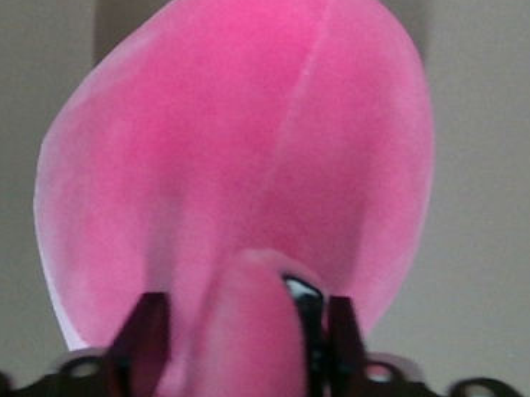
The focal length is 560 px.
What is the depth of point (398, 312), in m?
0.31
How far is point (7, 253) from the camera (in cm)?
31.7
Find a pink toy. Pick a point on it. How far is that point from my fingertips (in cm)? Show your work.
Where the fingertips would meet: pixel (244, 349), depth ≈ 16.4 cm
Pink toy: pixel (244, 145), depth ≈ 15.3 cm
Ahead = object depth - fingertip depth = 15.3 - 16.4 = -1.1 cm
Right of the fingertips ≈ 0.1 cm
Down from the fingertips ≈ -6.0 cm
Straight-line distance = √(ahead² + right² + down²) = √((-1.1)² + 0.1² + (-6.0)²) = 6.1 cm
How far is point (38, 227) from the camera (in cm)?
16.8
